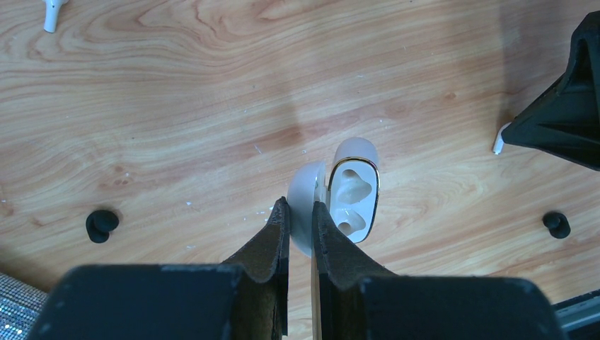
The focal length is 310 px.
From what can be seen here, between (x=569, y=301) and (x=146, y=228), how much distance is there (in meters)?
0.451

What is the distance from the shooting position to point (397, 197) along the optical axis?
10.90 inches

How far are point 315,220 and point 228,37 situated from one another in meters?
0.169

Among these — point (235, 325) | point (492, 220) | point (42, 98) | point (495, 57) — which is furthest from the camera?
point (492, 220)

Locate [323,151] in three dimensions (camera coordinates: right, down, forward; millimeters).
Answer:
(15, -18, 256)

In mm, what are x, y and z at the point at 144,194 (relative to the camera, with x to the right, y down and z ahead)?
(-129, 17, 244)

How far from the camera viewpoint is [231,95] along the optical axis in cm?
23.3

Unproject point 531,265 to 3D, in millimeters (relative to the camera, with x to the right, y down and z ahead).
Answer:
(240, 99, 321)

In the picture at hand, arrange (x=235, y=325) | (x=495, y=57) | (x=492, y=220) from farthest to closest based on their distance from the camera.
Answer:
(x=492, y=220) → (x=495, y=57) → (x=235, y=325)

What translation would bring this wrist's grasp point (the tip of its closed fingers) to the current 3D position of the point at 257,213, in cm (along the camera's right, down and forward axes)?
(-3.9, 1.7, 11.2)

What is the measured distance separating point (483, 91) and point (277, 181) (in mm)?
193

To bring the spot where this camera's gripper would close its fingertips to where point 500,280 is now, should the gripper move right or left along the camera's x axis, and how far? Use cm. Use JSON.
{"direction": "right", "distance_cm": 2.3}

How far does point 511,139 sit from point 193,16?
271 mm

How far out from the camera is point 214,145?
24.2 centimetres

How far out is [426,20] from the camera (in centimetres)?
23.9

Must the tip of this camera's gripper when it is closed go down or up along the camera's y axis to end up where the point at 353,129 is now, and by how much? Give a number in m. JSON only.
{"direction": "up", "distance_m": 0.053}

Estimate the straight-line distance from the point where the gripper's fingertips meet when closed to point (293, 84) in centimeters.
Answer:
12.3

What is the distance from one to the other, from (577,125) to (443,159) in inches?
3.67

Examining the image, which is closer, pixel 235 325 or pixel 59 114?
pixel 235 325

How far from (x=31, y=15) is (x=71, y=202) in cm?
13.3

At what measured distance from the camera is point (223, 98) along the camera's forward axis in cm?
23.3

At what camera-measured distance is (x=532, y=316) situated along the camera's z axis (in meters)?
0.032

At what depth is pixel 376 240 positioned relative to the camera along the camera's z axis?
286 mm

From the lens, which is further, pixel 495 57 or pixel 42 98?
pixel 495 57

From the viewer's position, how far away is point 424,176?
10.82 inches

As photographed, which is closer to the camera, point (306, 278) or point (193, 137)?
point (193, 137)

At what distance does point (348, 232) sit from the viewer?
0.157m
